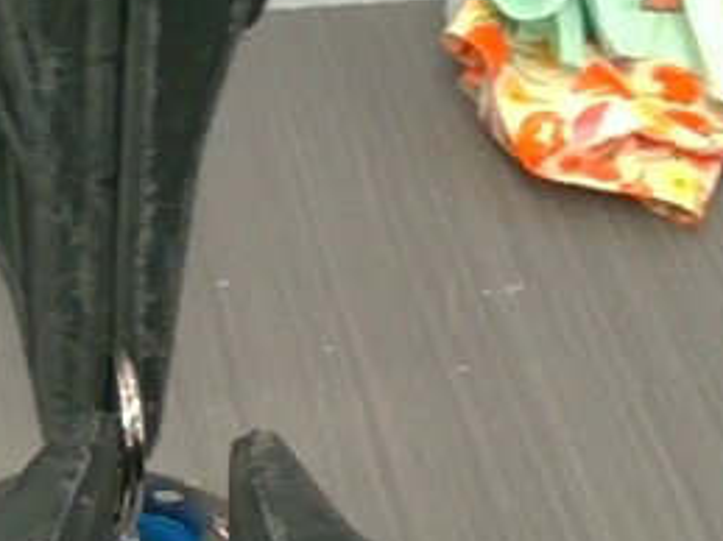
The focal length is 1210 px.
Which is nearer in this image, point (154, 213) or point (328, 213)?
point (154, 213)

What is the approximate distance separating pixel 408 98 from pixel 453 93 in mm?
31

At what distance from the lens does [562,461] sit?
641mm

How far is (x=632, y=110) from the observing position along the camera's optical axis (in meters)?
0.73

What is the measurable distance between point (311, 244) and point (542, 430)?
16.6cm

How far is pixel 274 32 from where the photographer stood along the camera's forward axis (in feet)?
2.63

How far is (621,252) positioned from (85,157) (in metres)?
0.62

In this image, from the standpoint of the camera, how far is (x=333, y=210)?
2.351 ft

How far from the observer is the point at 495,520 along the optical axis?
613 millimetres

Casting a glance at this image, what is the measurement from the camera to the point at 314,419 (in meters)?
0.63

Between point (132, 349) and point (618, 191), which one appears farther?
point (618, 191)

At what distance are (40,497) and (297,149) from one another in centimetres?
63.6

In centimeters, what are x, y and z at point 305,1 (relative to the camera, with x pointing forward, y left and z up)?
(82.4, 4.0, 18.2)

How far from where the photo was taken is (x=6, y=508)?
10.9cm

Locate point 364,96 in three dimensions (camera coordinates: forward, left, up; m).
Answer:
(0.778, 0.001, 0.110)

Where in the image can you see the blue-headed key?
(171, 528)

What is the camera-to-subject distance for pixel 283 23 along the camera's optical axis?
807 millimetres

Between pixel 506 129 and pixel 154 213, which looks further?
pixel 506 129
